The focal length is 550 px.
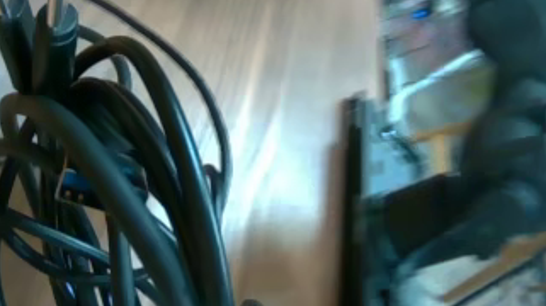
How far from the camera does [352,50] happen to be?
598mm

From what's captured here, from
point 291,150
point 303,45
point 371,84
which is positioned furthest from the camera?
point 371,84

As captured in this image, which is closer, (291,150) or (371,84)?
(291,150)

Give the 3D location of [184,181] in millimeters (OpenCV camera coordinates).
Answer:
(-12, 4, 76)

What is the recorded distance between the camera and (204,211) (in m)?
0.075

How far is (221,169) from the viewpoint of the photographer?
371 millimetres

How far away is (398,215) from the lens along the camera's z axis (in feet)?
1.377

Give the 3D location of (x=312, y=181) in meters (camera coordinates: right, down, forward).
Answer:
(0.030, 0.022, 0.447)

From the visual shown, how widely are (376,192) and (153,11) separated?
227 mm

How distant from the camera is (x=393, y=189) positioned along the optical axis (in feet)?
1.583

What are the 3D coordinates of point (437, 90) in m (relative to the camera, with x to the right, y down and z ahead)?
(0.873, -0.335, 3.015)

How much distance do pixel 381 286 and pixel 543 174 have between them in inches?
5.37

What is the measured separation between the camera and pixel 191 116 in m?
0.373

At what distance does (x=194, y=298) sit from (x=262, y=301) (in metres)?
0.289

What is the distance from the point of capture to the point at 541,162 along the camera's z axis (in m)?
0.339

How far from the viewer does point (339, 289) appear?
0.417m

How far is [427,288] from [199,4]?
0.938 feet

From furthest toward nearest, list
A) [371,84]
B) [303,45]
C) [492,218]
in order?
[371,84] → [303,45] → [492,218]

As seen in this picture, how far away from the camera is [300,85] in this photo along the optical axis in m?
0.491

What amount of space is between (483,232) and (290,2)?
287 mm

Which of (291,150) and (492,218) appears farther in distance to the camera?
(291,150)

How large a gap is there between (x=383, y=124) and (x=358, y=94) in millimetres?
38

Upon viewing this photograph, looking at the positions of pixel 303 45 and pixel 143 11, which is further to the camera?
pixel 303 45
